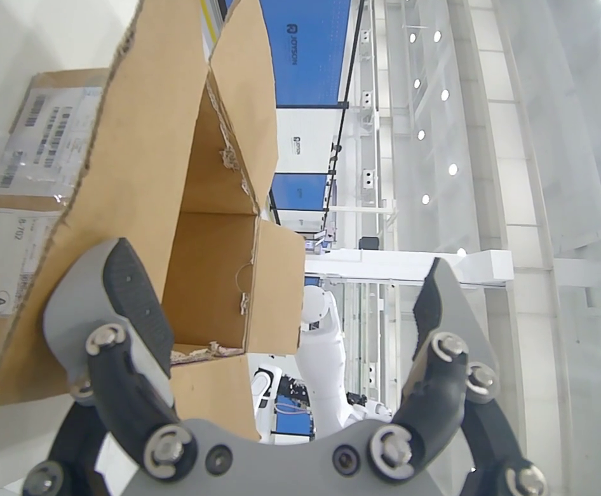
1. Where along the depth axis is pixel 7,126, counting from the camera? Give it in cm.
22.2
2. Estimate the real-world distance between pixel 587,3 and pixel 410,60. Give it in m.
3.310
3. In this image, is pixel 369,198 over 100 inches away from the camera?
Yes.
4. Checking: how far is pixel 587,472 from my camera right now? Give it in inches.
152.3
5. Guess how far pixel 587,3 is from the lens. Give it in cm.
362.6
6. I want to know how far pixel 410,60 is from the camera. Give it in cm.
650.1
